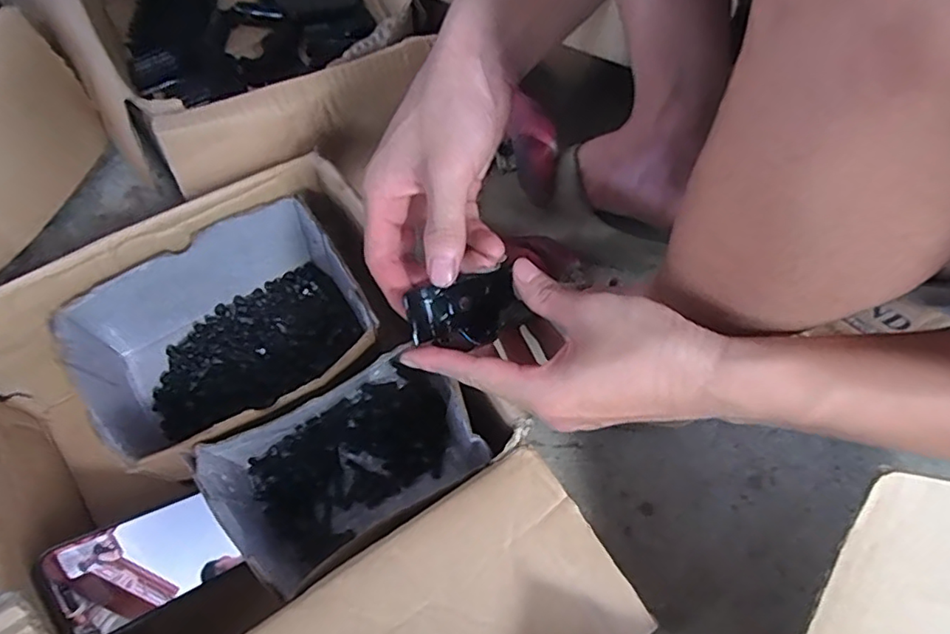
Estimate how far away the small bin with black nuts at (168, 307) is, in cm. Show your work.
Opposite edges: (80, 397), (337, 251)
Actual size ≈ 24.2 cm
Apparent size = √((337 - 80)² + (397 - 251)²) = 296 px
Focal length ≈ 570 px
Distance from the camera = focal length × actual size / apparent size = 570 × 24.2 / 296 = 46.6 cm
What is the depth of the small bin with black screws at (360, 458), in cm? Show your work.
Opposite edges: (232, 541), (459, 386)
Actual size ≈ 21.4 cm
Apparent size = √((459 - 232)² + (541 - 386)²) = 275 px
Distance from the camera = focal length × actual size / apparent size = 570 × 21.4 / 275 = 44.4 cm
